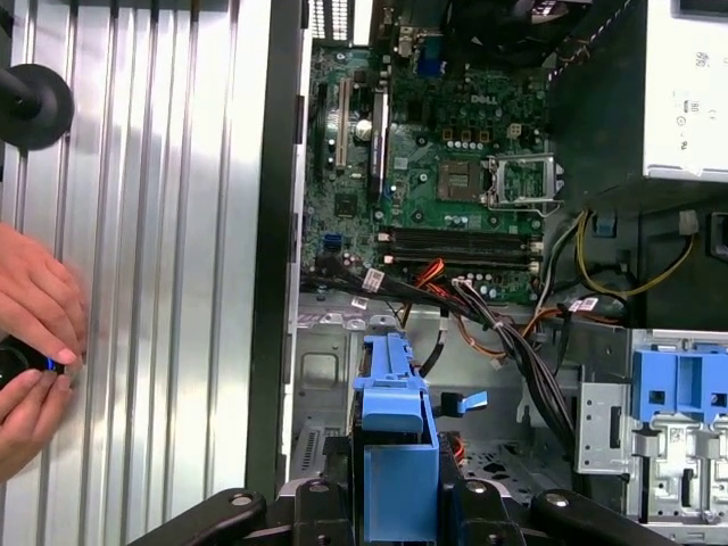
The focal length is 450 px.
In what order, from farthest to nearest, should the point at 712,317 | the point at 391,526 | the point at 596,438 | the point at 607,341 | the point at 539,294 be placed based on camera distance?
the point at 539,294, the point at 712,317, the point at 607,341, the point at 596,438, the point at 391,526

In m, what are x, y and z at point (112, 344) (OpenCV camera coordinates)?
(-0.246, 0.065, 0.442)

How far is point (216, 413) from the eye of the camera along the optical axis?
0.443 metres

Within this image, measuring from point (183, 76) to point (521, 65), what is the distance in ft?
1.074

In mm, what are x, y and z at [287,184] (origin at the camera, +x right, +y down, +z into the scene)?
(-46, -58, 281)

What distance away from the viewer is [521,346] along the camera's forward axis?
37.4 centimetres

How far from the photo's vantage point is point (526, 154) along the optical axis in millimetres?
433

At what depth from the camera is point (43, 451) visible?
1.433 ft

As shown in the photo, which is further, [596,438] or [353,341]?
[353,341]

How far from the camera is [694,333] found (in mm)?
297

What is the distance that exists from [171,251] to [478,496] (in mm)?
411

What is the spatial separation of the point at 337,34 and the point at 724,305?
40.2 cm

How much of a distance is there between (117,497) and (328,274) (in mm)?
306

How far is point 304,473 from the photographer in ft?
1.093

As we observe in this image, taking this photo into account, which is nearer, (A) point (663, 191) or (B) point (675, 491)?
(B) point (675, 491)

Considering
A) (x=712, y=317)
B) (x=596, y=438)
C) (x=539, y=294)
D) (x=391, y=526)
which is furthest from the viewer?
(x=539, y=294)

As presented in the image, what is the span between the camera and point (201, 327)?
1.460 ft

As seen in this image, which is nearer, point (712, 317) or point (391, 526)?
point (391, 526)

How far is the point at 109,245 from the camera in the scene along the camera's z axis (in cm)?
44.5

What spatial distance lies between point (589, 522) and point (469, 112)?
0.414 m

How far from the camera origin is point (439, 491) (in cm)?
12.4

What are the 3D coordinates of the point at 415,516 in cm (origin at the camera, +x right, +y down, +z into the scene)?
(1.5, 6.6, 12.4)

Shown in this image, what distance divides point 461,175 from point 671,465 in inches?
11.44
